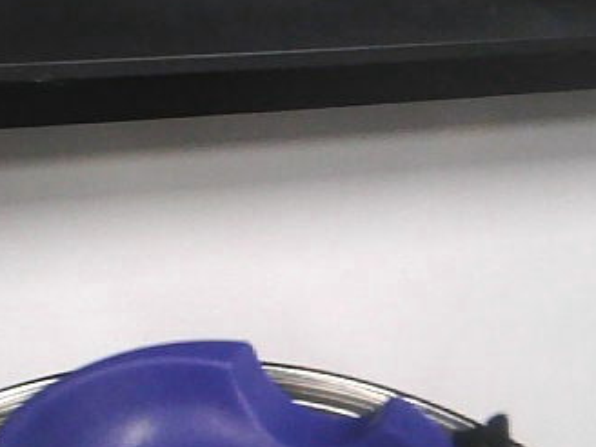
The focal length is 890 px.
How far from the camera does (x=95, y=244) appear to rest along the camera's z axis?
0.390 m

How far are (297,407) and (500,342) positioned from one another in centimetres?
38.6

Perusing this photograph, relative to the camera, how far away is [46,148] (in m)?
0.372

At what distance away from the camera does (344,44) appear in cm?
34.8

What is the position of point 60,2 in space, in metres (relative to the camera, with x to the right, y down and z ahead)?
(-0.084, -0.079, 0.315)

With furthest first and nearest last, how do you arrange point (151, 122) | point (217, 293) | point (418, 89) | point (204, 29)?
point (217, 293), point (151, 122), point (418, 89), point (204, 29)

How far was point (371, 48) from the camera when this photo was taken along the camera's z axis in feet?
1.127

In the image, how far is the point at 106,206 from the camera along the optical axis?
38.7 centimetres

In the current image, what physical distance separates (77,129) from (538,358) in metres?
0.276

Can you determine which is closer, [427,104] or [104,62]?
[104,62]

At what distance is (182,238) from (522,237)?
18.0 centimetres

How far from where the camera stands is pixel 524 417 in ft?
1.640

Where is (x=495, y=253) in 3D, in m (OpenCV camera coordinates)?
(0.100, 0.015, 0.468)

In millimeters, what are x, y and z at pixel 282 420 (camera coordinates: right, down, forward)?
(-2, 25, 112)

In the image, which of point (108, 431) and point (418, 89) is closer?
point (108, 431)

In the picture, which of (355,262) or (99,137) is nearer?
(99,137)

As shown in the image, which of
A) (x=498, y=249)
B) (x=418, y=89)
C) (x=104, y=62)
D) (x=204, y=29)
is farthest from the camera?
(x=498, y=249)

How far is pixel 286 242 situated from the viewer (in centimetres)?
42.4

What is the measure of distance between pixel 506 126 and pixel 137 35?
8.22 inches

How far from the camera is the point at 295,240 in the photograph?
0.426 meters

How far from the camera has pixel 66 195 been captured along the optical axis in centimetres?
38.0

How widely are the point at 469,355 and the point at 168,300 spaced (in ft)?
0.549

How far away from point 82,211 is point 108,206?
0.011 meters
